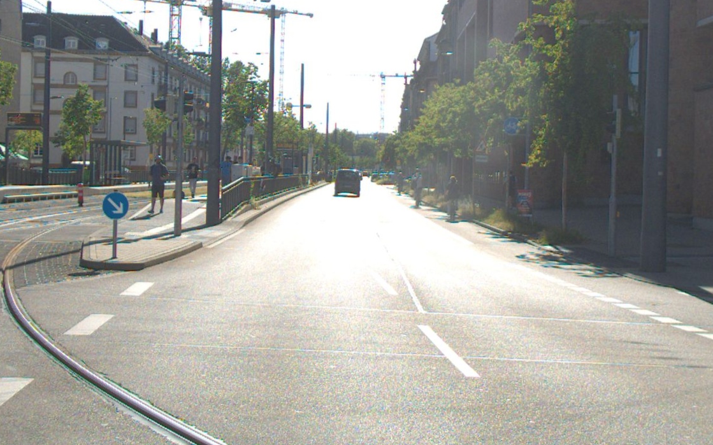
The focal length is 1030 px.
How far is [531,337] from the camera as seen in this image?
36.7 feet

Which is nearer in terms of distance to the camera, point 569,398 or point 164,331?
point 569,398

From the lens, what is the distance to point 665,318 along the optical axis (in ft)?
43.2

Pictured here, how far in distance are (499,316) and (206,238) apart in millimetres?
14119

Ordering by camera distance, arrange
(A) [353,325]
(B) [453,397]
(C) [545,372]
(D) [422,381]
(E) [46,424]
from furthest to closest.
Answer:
(A) [353,325], (C) [545,372], (D) [422,381], (B) [453,397], (E) [46,424]

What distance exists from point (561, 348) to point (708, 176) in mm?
25353

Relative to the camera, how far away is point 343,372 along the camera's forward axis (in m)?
8.40

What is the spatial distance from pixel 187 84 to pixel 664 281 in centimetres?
1162

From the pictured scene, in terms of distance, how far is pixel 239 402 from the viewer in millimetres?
7196

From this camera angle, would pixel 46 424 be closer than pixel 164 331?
Yes

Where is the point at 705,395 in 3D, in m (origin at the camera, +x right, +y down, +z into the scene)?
(2.67, 1.25, 8.06)

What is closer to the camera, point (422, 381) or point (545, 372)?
point (422, 381)

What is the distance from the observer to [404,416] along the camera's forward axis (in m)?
6.99

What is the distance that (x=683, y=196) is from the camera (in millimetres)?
37040

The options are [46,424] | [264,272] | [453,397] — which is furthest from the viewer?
[264,272]

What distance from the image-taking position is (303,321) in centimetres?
1151

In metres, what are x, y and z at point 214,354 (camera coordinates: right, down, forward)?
(-1.27, 1.12, 9.21)

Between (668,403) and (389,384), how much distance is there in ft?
6.74

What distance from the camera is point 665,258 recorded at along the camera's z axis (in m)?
23.8

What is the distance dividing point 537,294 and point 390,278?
2.67m

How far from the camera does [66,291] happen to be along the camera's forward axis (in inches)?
533

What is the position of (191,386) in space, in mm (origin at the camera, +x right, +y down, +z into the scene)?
(-1234, 1167, 7735)

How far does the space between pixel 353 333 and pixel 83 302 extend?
149 inches
